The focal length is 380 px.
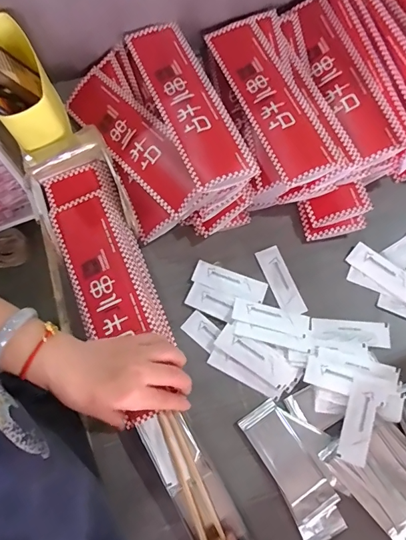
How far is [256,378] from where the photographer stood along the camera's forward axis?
0.446 metres

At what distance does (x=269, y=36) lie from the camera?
1.763 ft

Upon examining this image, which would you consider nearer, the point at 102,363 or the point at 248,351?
the point at 102,363

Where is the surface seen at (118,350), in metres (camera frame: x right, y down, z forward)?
(-0.082, 0.079, 0.375)

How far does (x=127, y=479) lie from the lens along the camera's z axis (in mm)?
432

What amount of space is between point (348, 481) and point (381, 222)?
1.026ft

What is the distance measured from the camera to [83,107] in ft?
1.815

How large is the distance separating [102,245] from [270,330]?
22.6 centimetres

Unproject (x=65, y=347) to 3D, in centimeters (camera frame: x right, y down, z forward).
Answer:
(-12.9, 7.3, 36.1)

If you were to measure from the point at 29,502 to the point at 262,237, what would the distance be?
0.370 metres

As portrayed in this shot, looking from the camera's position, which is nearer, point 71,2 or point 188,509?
point 188,509

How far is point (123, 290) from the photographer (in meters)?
0.447

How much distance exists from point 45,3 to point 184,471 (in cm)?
57.2

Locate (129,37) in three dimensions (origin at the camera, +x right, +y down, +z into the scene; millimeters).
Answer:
(-101, -320, 527)

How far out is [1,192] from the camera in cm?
109.6

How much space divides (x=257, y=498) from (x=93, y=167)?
17.30 inches

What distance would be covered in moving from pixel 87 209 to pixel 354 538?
477mm

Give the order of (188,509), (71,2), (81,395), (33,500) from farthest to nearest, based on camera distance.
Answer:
(71,2) → (188,509) → (81,395) → (33,500)

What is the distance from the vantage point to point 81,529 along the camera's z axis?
271 millimetres

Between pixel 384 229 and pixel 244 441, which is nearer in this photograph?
pixel 244 441

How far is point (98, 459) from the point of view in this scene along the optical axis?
431mm

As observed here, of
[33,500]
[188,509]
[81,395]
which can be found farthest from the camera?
[188,509]

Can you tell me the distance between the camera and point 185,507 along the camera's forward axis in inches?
15.72
